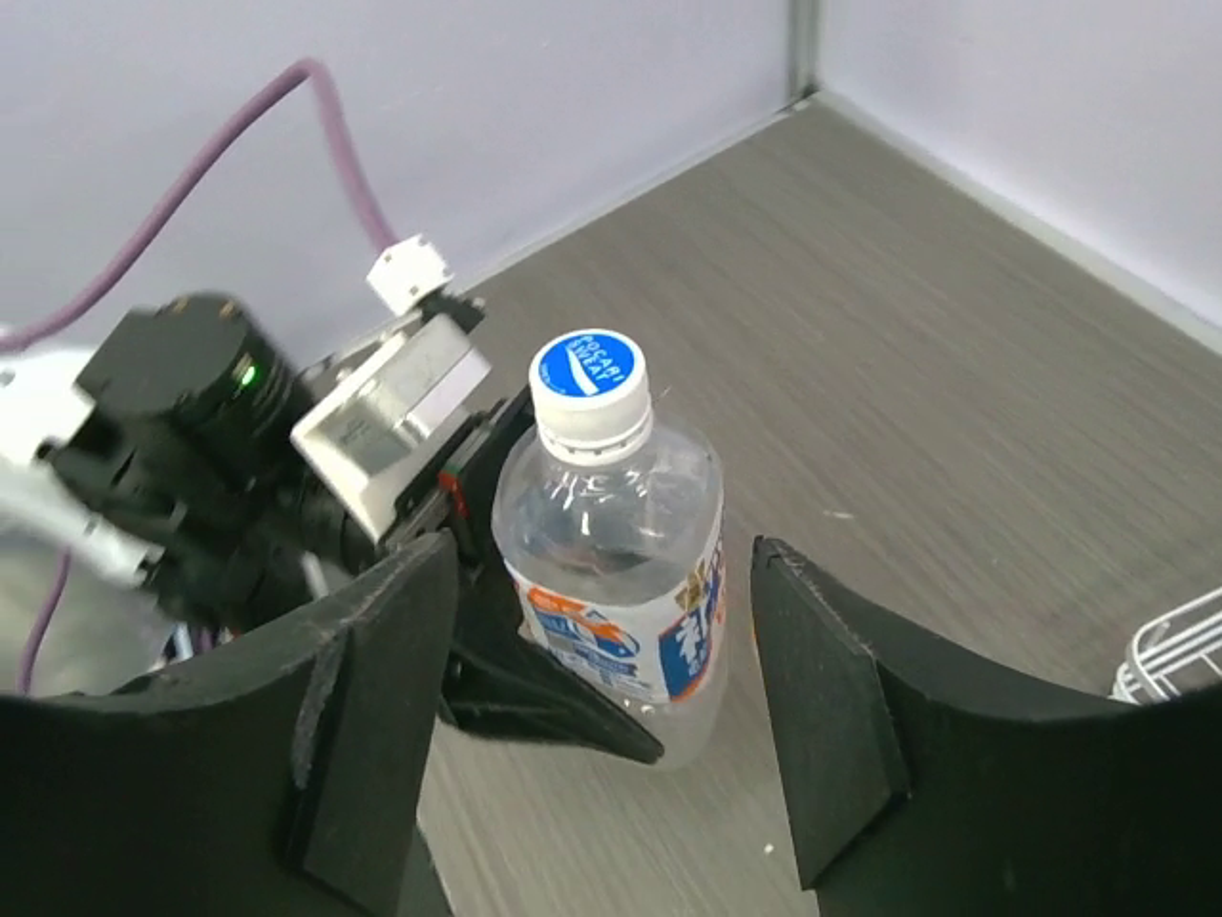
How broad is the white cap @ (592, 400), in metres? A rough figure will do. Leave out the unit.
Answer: 0.03
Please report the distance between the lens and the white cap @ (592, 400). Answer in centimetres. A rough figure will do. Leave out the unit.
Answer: 18
